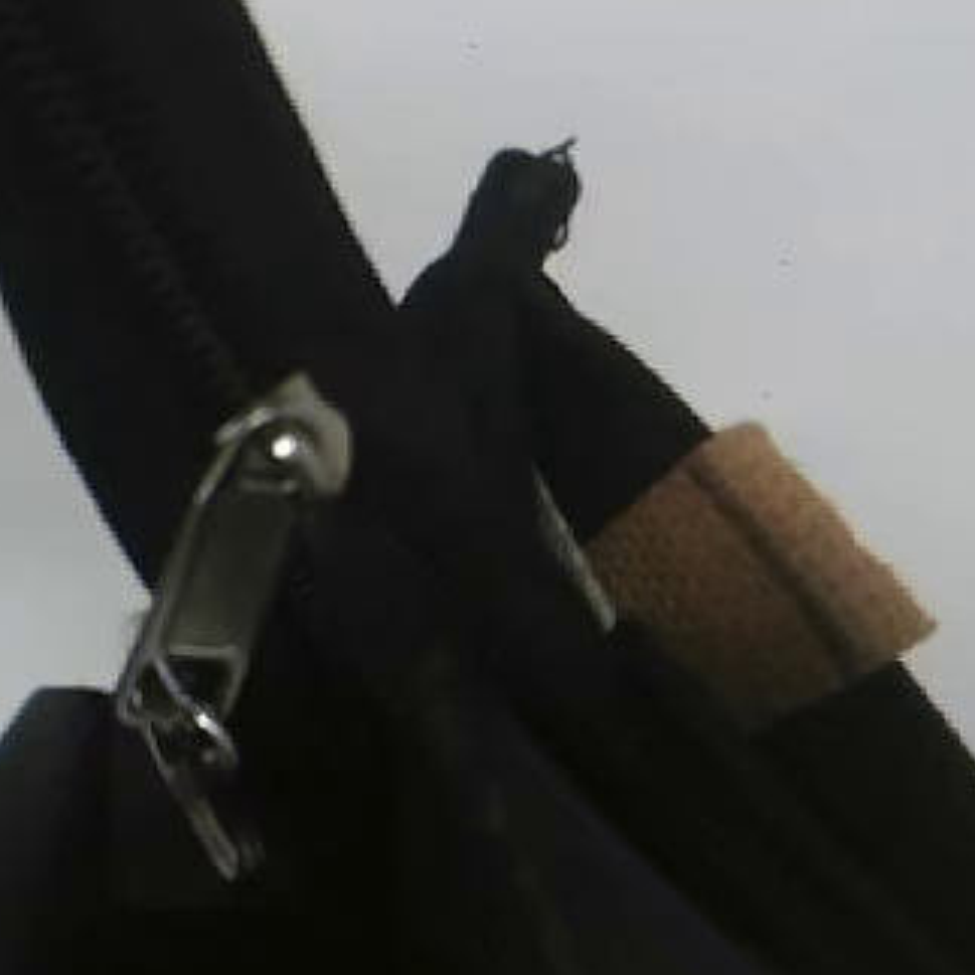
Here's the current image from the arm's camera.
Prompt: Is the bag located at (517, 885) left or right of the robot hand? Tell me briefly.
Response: Right, no doubt.

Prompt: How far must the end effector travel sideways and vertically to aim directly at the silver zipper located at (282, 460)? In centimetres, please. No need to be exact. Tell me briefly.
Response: Just 0 centimeters to the right and 3 centimeters up.

